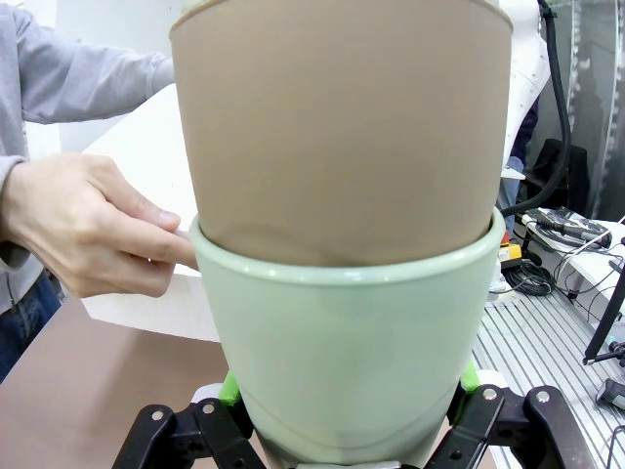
Distance, the point at [558, 47] to the point at [542, 251]? Give it in m. 3.020
Hey, which is nearer the camera, the point at [447, 284] or the point at [542, 251]? point at [447, 284]
the depth at the point at [392, 353]? Give it in m. 0.070
Who is nearer to the camera, the point at [318, 228] or the point at [558, 47]? point at [318, 228]
Based on this photo, what's the distance between the point at [392, 353] and the point at [261, 319]? Give it in m. 0.028
What is the true 3D distance from the point at [318, 228] to the point at [447, 284]? Give it in m. 0.028
Estimate the camera's range to the point at [555, 414]. Give it in m. 0.076
